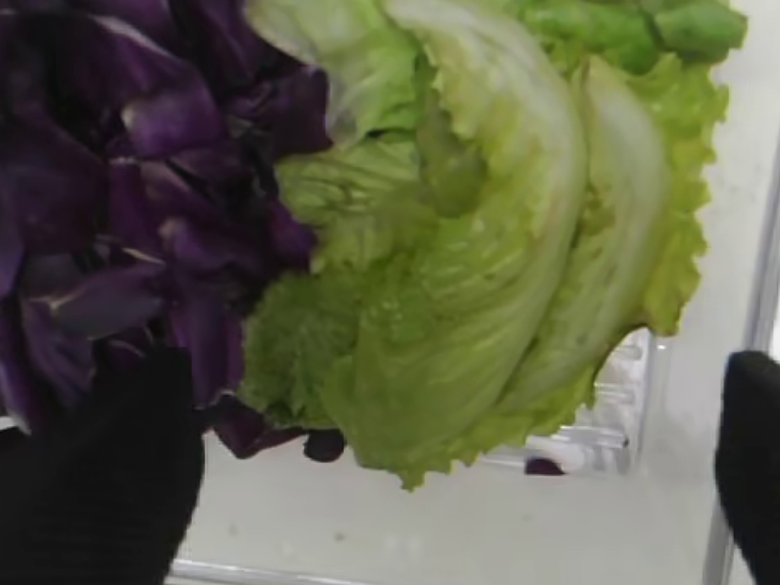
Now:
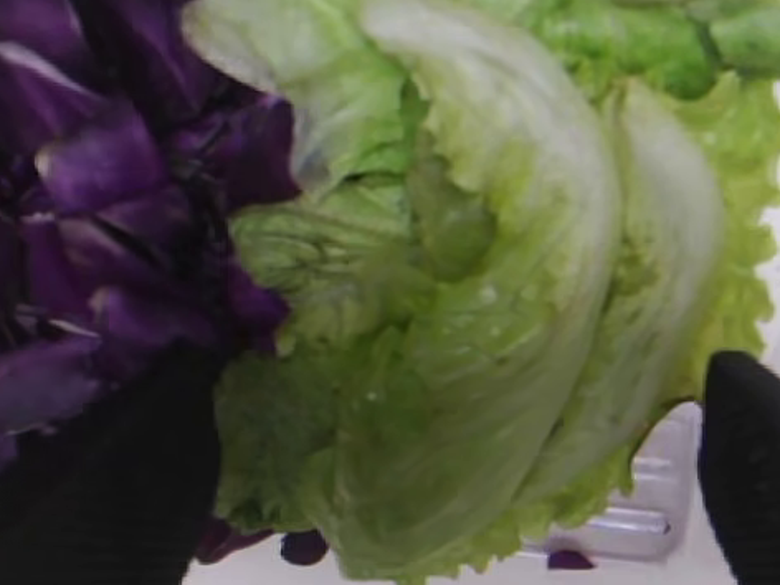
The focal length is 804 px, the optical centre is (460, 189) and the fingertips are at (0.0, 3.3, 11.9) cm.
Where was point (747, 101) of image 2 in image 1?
[688, 79]
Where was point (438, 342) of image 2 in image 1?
[439, 262]
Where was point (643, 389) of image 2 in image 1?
[604, 315]
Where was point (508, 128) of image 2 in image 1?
[497, 90]
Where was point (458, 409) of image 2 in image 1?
[455, 316]
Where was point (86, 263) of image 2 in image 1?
[159, 198]
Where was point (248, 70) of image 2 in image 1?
[294, 45]
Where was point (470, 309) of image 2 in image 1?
[464, 238]
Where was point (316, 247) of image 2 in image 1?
[342, 190]
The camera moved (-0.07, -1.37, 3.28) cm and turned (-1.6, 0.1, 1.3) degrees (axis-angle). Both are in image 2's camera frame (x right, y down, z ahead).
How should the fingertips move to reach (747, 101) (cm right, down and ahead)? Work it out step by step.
In image 1: (688, 79)
Lens distortion: small
Corrected for the turn = (688, 79) rotated by (1.6, -0.1, -1.3) degrees = (685, 51)
Parallax in x = 685 - 747 = -62 px
Pixels from centre = 685 - 460 = 225 px
Depth = (focal length * move right - pixels from centre * move ahead) / parallax = (804 * (-0.07) - 225 * 3.28) / (-62) = (-56.28 - 738) / (-62) = -794.28 / (-62) = 12.8 cm
Right of the camera = (x - centre x) * depth / focal length = (747 - 460) * 12.8 / 804 = 4.6 cm
Down from the camera = (y - centre y) * depth / focal length = (101 - 189) * 12.8 / 804 = -1.4 cm
Offset = (right, down, depth) - fingertips = (4.6, -1.4, 12.8) - (0.0, 3.3, 11.9) = (4.6, -4.7, 0.9) cm
Between the fingers? no
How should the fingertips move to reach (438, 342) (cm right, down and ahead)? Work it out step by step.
In image 1: (439, 262)
Lens distortion: small
Corrected for the turn = (439, 262) rotated by (1.6, -0.1, -1.3) degrees = (439, 240)
Parallax in y = 240 - 342 = -102 px
Pixels from centre = 240 - 189 = 51 px
Depth = (focal length * move down - pixels from centre * move ahead) / parallax = (804 * (-1.37) - 51 * 3.28) / (-102) = (-1101.48 - 167.28) / (-102) = -1268.76 / (-102) = 12.4 cm
Right of the camera = (x - centre x) * depth / focal length = (438 - 460) * 12.4 / 804 = -0.3 cm
Down from the camera = (y - centre y) * depth / focal length = (342 - 189) * 12.4 / 804 = 2.4 cm
Offset = (right, down, depth) - fingertips = (-0.3, 2.4, 12.4) - (0.0, 3.3, 11.9) = (-0.3, -0.9, 0.5) cm
Between the fingers? maybe
